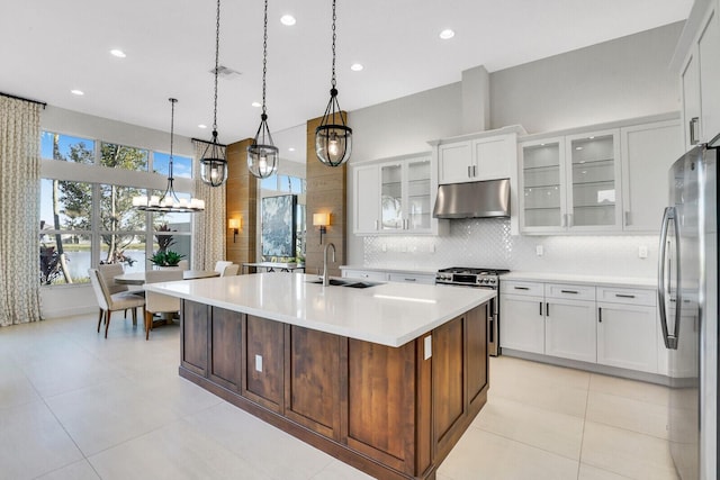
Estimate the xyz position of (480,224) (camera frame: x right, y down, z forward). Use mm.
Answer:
(1588, -207, 4672)

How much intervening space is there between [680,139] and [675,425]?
2656 millimetres

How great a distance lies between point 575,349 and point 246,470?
126 inches

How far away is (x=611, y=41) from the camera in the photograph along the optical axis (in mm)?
3936

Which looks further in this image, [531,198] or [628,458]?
[531,198]

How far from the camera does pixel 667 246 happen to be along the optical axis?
6.95ft

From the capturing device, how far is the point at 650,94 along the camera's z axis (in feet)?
12.3

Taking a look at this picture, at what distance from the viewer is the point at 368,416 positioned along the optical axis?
2020 mm

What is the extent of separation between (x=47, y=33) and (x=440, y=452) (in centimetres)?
544

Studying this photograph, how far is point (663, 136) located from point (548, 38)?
1.56m

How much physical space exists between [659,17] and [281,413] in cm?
501

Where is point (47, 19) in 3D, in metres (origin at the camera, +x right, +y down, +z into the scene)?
(-3.15, -2.22, 3.58)

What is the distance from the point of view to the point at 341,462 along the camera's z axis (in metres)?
2.12

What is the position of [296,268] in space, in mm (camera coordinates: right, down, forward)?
(-1294, 573, 7242)

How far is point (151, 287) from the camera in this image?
294cm

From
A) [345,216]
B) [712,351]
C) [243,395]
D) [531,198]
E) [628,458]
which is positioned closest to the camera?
[712,351]

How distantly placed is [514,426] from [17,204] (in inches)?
283

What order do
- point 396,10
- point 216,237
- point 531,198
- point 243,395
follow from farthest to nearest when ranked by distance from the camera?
point 216,237 → point 531,198 → point 396,10 → point 243,395

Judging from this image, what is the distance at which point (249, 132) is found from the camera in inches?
292

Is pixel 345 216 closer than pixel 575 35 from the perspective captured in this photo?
No

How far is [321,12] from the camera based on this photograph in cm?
347

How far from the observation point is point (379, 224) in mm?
5258
